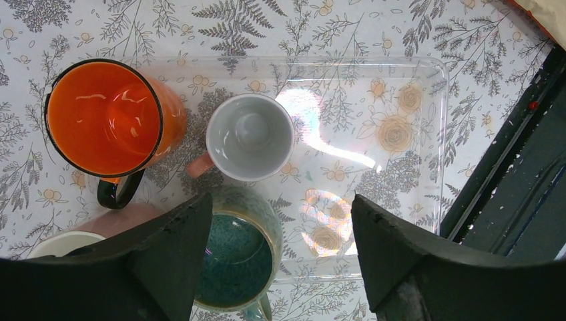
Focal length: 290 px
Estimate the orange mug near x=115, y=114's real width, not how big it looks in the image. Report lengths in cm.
9 centimetres
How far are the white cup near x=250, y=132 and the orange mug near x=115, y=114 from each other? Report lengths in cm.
14 centimetres
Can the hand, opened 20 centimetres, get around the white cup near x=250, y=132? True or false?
true
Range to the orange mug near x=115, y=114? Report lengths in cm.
29 centimetres
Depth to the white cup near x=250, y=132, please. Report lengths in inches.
12 inches
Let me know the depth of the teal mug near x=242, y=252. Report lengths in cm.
32 centimetres
